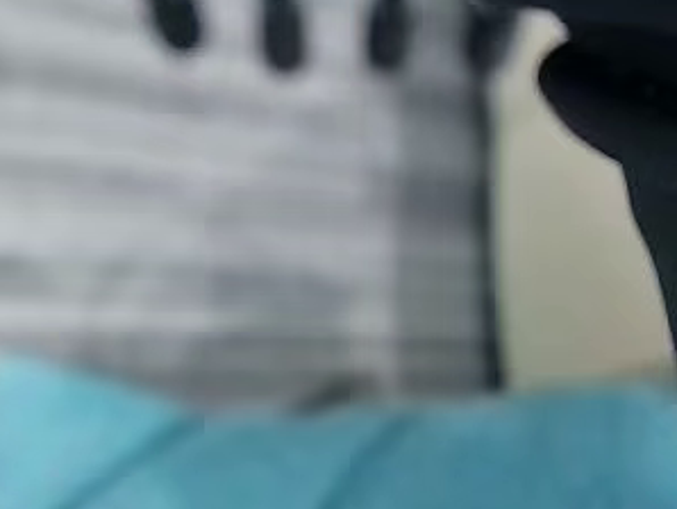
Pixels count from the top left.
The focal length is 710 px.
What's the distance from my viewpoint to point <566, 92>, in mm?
approx. 82 mm
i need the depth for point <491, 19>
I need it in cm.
approx. 16.5 cm
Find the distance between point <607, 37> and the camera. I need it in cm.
approx. 7.4 cm
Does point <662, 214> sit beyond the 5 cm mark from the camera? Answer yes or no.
yes
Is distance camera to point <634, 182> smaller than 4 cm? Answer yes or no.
no
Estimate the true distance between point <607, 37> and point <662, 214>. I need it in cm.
approx. 2.5 cm
